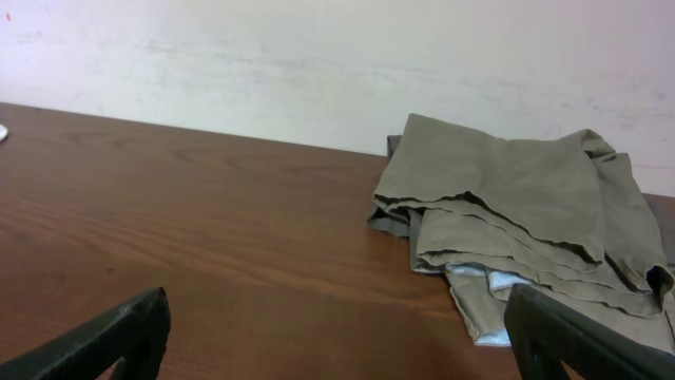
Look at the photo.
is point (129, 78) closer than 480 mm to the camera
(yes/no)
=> no
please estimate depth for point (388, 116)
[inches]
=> around 23.3 in
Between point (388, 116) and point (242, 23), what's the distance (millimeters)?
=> around 285 mm
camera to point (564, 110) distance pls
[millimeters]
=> around 541 mm
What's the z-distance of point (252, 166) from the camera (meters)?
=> around 0.548 m
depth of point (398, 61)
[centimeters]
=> around 54.5 cm
